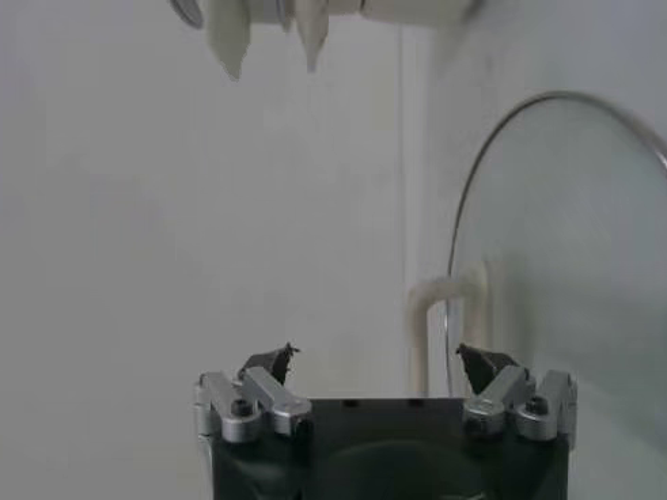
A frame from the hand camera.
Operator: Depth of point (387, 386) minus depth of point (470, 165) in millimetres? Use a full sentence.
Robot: From the camera, point (387, 386) is more distant than point (470, 165) by 280 millimeters.
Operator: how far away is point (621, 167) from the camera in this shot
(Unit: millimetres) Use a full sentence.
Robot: The distance between the camera and point (621, 167) comes out to 182 millimeters.
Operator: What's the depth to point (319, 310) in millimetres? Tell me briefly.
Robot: Along the camera's viewing axis, point (319, 310) is 619 millimeters out.
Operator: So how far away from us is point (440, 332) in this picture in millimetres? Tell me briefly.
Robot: In camera coordinates, point (440, 332) has a depth of 436 millimeters.
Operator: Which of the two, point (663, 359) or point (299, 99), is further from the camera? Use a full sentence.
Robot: Seen from the camera, of point (663, 359) and point (299, 99) the further one is point (299, 99).
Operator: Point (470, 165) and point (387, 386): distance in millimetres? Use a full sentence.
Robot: Measured point to point, point (470, 165) and point (387, 386) are 384 millimeters apart.
